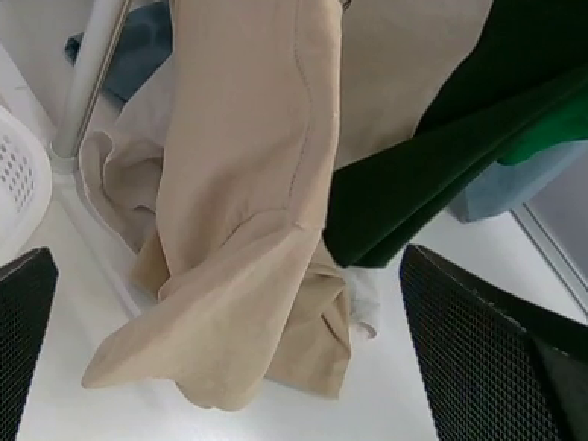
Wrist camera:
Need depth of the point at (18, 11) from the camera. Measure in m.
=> It's roughly 0.60 m from the lens.
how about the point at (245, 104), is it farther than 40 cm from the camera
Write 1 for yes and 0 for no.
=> 0
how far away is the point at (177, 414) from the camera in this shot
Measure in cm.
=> I'd say 49 cm.
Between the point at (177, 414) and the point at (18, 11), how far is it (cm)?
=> Close to 45 cm.
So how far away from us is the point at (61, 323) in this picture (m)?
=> It's roughly 0.48 m from the lens.
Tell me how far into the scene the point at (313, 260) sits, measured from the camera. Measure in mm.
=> I'd say 550 mm.
